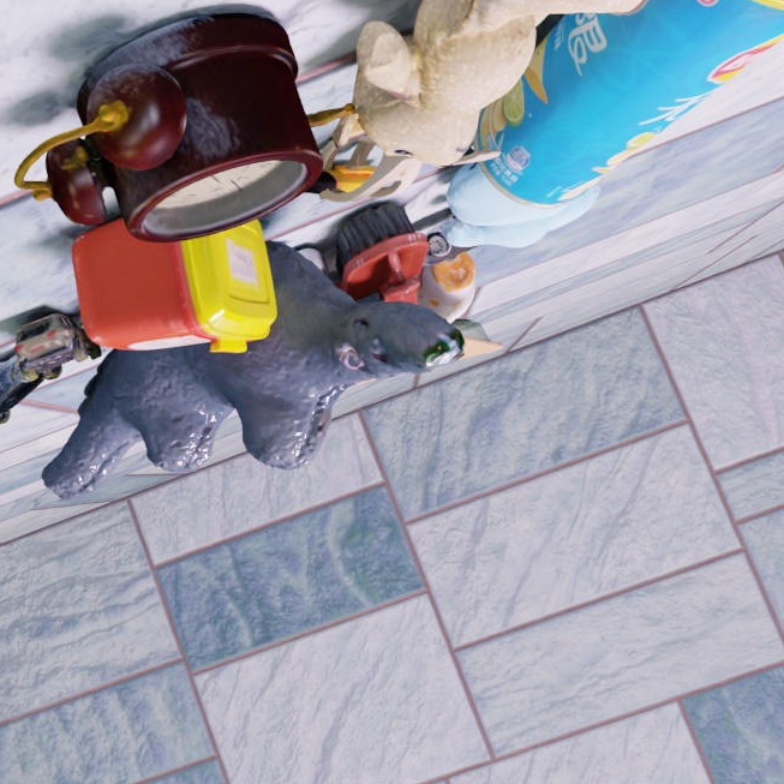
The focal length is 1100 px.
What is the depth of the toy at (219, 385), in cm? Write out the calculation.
Edge pixels: (44, 480), (462, 337)
Real size ≈ 26.8 cm
Size in pixels = √((462 − 44)² + (480 − 337)²) = 442 px
Distance from the camera = focal length × real size / size in pixels = 1100 × 26.8 / 442 = 66.7 cm
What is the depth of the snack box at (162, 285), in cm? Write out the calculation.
Edge pixels: (75, 285), (273, 285)
Real size ≈ 10.1 cm
Size in pixels = 273 − 75 = 198 px
Distance from the camera = focal length × real size / size in pixels = 1100 × 10.1 / 198 = 56.1 cm
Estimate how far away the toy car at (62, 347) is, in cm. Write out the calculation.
Edge pixels: (18, 366), (86, 334)
Real size ≈ 4.8 cm
Size in pixels = √((86 − 18)² + (366 − 334)²) = 75 px
Distance from the camera = focal length × real size / size in pixels = 1100 × 4.8 / 75 = 70.4 cm
